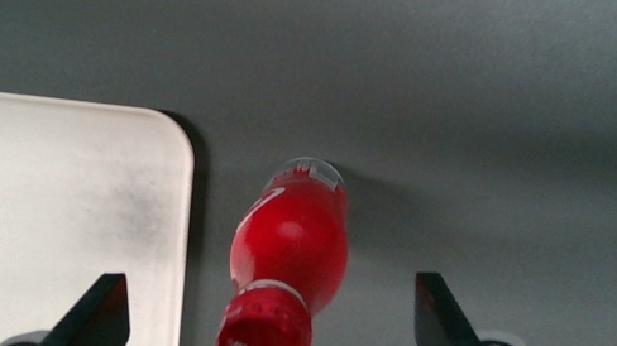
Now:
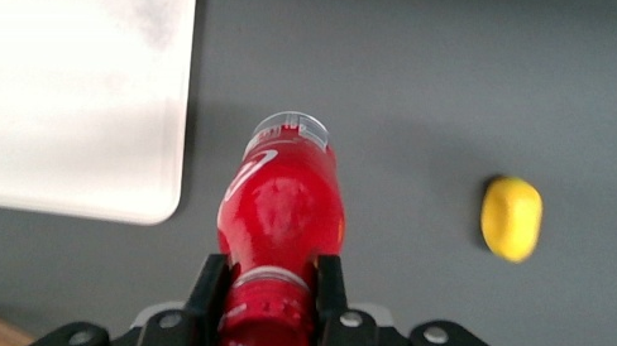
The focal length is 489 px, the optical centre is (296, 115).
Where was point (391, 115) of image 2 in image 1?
hidden
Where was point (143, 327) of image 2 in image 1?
on the gripper
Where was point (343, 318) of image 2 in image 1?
on the gripper
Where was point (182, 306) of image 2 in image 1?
on the gripper
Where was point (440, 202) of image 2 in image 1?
out of view
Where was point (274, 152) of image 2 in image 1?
moved
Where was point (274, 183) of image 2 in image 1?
moved
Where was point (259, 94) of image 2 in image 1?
hidden
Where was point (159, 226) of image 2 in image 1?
out of view
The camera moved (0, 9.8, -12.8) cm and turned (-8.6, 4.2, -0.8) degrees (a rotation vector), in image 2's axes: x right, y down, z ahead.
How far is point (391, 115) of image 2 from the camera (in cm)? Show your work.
Same point in image 1: hidden, so can't triangulate
Estimated depth ≈ 47.6 cm
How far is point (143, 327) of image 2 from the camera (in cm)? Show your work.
Same point in image 1: it moves with the camera, so can't triangulate
Estimated depth ≈ 10.6 cm
